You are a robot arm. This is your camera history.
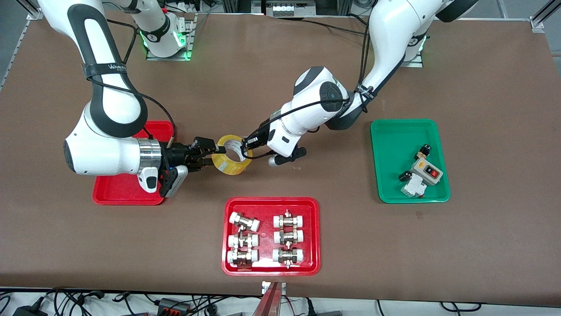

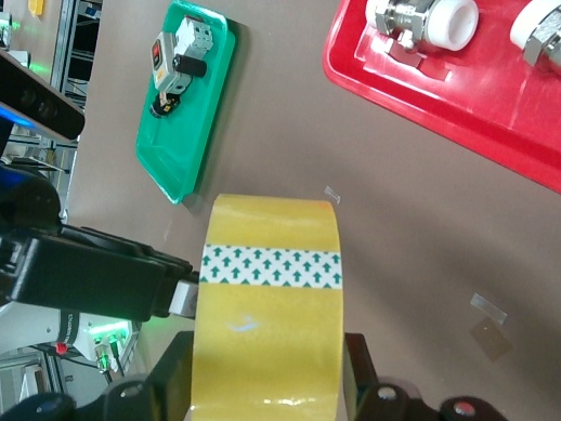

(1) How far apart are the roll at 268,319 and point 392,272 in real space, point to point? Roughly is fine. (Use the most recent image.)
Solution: 31 centimeters.
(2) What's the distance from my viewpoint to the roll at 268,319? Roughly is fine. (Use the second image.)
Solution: 13 centimeters.
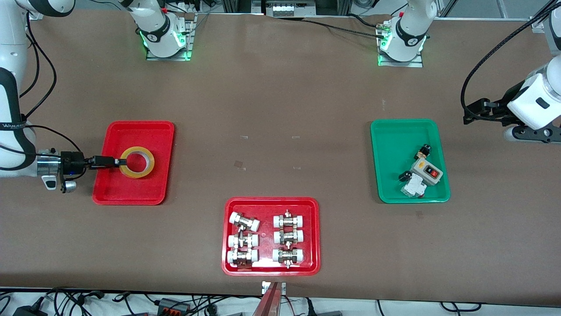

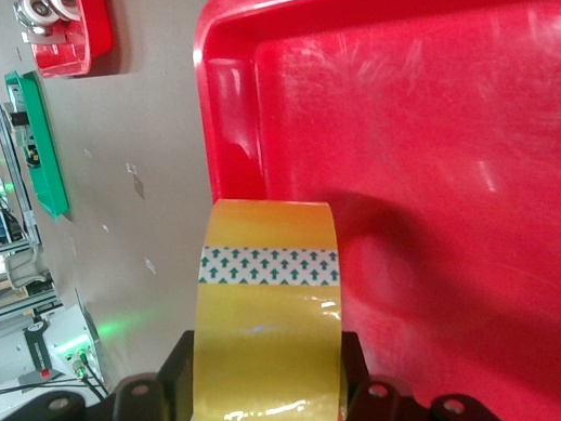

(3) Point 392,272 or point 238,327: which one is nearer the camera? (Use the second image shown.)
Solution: Point 238,327.
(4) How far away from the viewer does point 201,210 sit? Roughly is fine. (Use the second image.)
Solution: 74 centimeters.
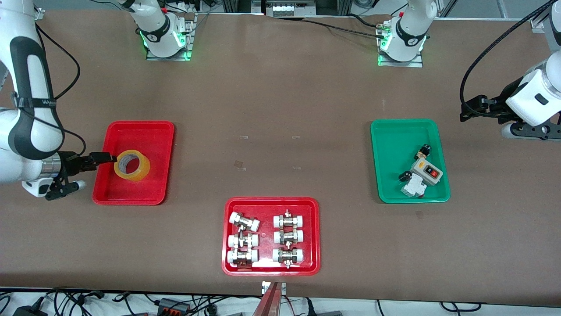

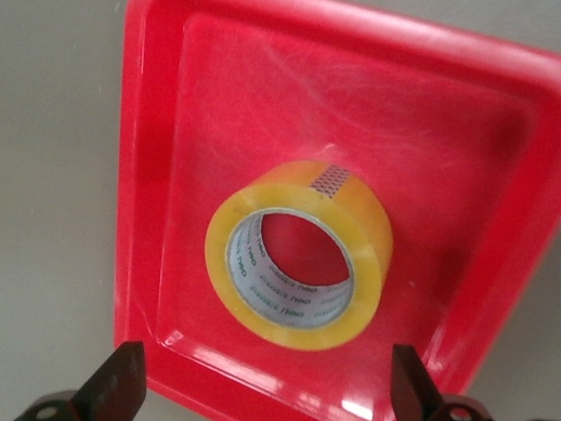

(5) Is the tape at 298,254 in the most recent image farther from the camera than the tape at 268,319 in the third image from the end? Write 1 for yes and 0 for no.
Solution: 1
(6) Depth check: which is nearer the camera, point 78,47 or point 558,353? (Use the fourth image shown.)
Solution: Point 558,353.
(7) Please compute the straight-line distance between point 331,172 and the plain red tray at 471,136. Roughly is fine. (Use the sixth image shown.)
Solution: 8 centimeters.
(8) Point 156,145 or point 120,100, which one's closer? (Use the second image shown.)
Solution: Point 156,145.
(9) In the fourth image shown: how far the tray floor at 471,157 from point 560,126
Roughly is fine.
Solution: 3 centimeters.
